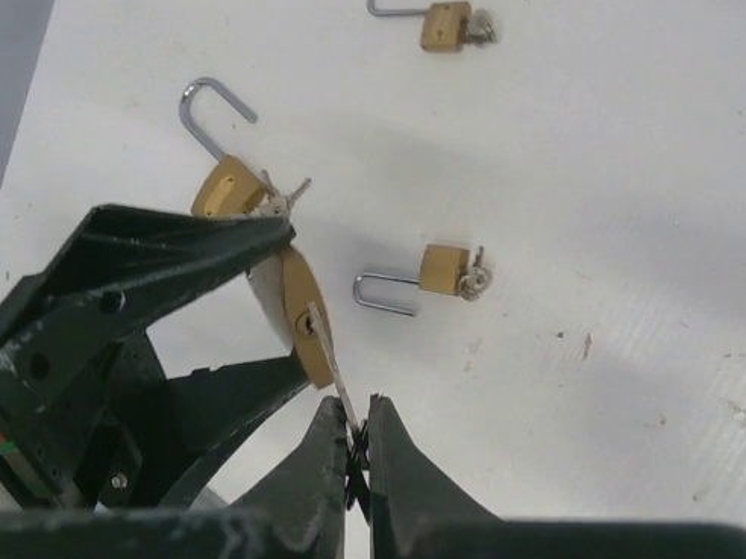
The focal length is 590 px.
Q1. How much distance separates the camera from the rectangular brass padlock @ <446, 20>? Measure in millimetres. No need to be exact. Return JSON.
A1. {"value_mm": 373}

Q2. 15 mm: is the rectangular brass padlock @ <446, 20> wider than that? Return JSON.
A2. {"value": true}

